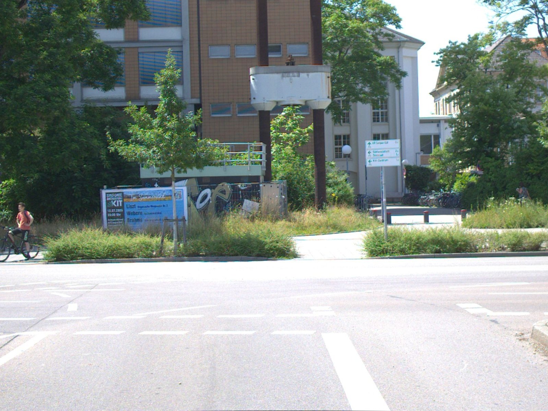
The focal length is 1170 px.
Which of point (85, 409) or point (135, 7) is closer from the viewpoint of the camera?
point (85, 409)

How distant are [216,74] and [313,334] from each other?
6222 centimetres

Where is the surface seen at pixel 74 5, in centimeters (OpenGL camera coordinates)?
(-836, 831, -4913)

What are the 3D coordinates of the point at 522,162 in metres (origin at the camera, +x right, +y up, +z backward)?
(14.33, 2.49, -67.64)

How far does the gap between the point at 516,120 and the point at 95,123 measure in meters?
29.9

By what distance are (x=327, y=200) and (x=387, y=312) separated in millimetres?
38010

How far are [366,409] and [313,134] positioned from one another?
54.7 m

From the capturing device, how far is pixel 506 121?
69.9 metres

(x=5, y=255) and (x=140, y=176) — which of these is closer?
(x=5, y=255)

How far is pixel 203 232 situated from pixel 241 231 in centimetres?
138

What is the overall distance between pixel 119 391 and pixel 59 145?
1547 inches

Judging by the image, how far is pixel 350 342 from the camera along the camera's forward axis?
11005 mm

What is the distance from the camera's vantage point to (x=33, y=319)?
47.3 ft

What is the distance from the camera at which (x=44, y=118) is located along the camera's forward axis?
46312 millimetres

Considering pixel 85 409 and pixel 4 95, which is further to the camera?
pixel 4 95

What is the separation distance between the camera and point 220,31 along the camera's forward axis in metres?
73.1

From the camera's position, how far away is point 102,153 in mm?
48398

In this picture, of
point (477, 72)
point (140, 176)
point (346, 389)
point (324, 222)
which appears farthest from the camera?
point (477, 72)

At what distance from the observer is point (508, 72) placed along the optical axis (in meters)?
73.1

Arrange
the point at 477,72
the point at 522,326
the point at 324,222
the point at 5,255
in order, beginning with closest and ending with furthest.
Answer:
the point at 522,326, the point at 5,255, the point at 324,222, the point at 477,72

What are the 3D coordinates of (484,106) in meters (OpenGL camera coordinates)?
(12.40, 5.81, -69.19)

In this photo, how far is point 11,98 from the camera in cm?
5002

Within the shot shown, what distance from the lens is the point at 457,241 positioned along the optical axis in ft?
109
